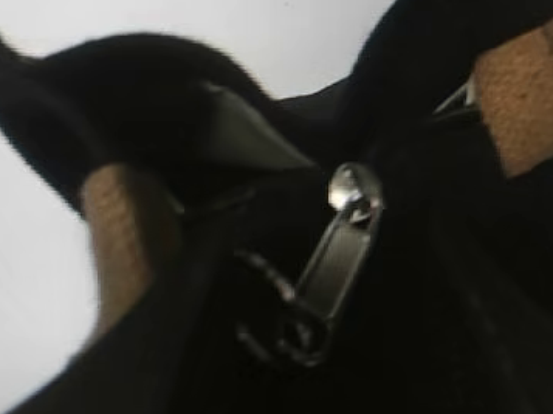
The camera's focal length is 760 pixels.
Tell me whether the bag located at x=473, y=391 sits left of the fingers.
no
